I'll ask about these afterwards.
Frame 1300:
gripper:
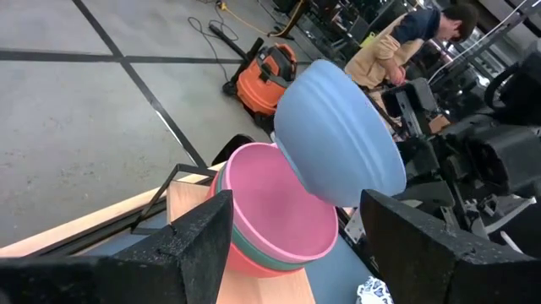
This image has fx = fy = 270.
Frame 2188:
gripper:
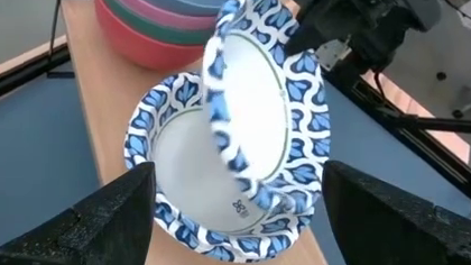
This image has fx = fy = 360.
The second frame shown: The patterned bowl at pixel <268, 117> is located 9.6 inches from the end effector's fingertips.
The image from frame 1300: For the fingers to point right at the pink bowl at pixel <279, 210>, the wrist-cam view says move down.
